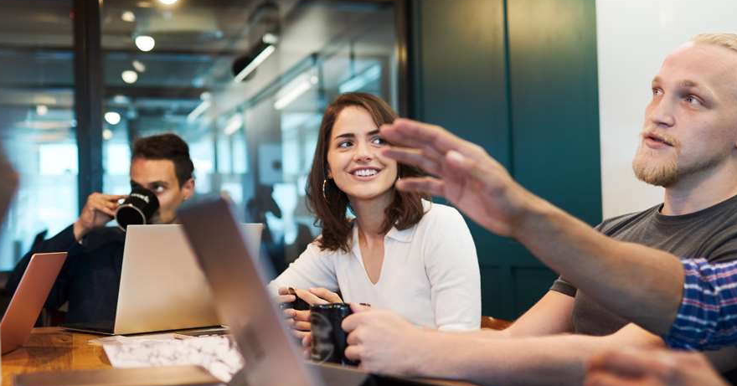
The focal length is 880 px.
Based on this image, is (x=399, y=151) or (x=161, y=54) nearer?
(x=399, y=151)

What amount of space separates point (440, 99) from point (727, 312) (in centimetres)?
384

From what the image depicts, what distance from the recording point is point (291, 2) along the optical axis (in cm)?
549

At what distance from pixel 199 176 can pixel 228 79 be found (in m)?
0.64

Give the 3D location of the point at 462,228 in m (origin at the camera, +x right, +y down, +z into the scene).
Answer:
(0.27, 0.10, 2.51)

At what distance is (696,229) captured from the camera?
1.83m

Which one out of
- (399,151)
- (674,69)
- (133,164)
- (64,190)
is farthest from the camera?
(64,190)

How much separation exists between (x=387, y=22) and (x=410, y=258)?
10.9 ft

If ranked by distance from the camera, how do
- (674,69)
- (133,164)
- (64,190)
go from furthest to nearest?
(64,190) → (133,164) → (674,69)

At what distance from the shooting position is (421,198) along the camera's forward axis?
265cm

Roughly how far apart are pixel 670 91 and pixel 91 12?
3.83 meters

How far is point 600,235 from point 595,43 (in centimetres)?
257

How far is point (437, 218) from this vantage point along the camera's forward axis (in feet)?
8.32

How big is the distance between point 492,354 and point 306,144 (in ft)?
14.0

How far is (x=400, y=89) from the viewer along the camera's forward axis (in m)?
5.47

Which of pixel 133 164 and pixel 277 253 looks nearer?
pixel 133 164

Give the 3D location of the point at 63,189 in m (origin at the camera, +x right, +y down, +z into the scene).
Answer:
(-1.70, -0.02, 4.96)

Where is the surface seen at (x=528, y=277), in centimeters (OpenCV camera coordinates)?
(77, 41, 419)

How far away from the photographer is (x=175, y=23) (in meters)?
5.31

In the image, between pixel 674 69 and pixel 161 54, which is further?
pixel 161 54

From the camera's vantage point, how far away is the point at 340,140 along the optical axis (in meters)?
2.72

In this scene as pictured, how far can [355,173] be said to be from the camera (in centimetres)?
263

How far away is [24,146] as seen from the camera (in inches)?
191
